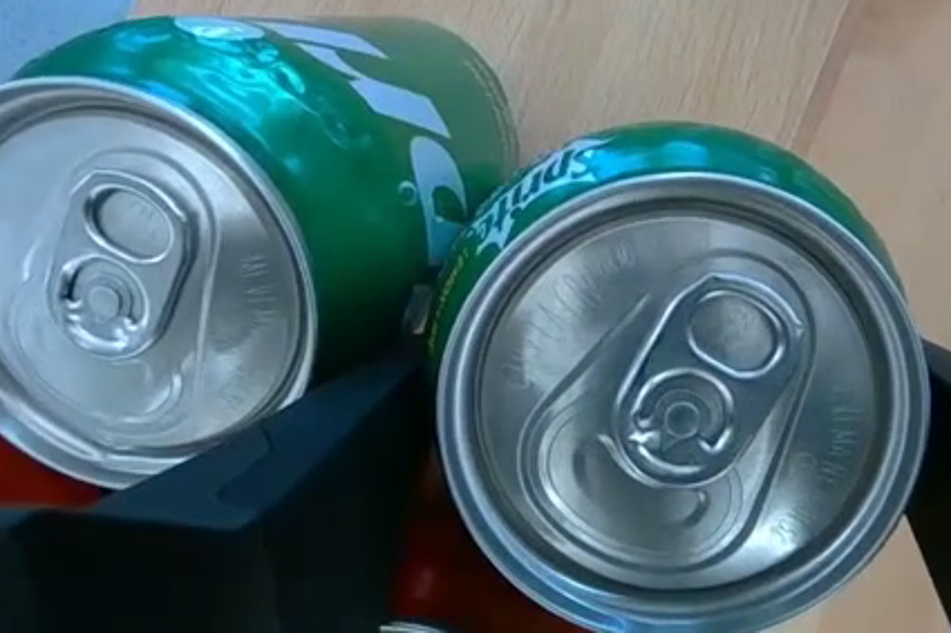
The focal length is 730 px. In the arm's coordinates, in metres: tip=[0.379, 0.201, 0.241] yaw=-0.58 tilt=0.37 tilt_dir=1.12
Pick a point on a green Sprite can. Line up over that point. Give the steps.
Green Sprite can: pixel (676, 345)
Going straight down, the gripper lands at: (637, 363)
Error right in the picture ≈ 0.003 m
Error up in the picture ≈ 0.006 m
Picture right, in the arm's axes = (cos(yaw), sin(yaw)) = (cos(-0.58), sin(-0.58)) = (0.836, -0.548)
Picture up, in the arm's axes = (-sin(yaw), cos(yaw)) = (0.548, 0.836)
Move = error right × picture right + error up × picture up = 0.003 × (0.836, -0.548) + 0.006 × (0.548, 0.836) = (0.006, 0.003) m
Goal = tip + move = (0.379, 0.201) + (0.006, 0.003) = (0.385, 0.204) m
Length of the move = √(0.006² + 0.003²) = 0.007 m
Already lined up (within 0.02 m)? 0.007 < 0.02, so yes
